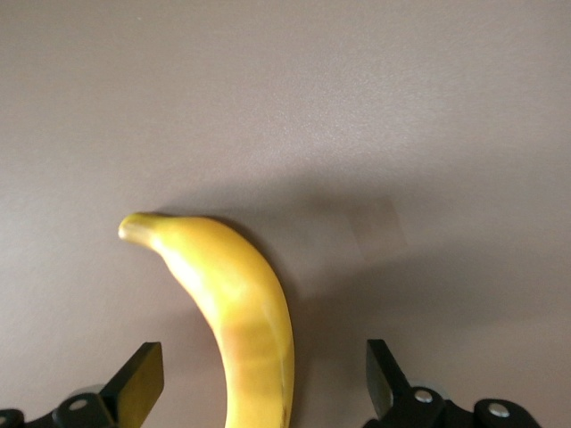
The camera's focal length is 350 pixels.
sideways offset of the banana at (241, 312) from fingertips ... Left 0.012 m.
